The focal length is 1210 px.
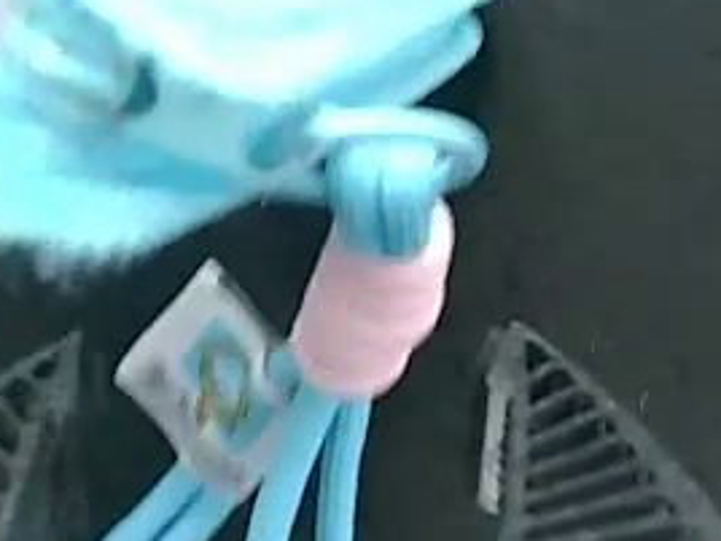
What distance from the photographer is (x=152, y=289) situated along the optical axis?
8.35 inches

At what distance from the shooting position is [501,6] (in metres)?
0.266

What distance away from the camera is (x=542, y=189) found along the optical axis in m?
0.245

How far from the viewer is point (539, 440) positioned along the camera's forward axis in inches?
4.64

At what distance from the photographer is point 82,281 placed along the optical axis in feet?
0.689

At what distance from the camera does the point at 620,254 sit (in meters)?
0.243

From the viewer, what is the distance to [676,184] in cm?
25.5

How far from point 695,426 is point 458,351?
4.5cm

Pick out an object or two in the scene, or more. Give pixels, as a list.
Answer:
- small tag [205, 378]
- pink bead [377, 302]
- zipper slider [87, 74]

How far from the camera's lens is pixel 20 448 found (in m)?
0.113

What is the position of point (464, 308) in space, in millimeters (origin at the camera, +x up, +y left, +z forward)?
(-7, -19, 228)

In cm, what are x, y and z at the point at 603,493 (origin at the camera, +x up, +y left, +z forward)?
(-1.9, -2.1, 10.8)
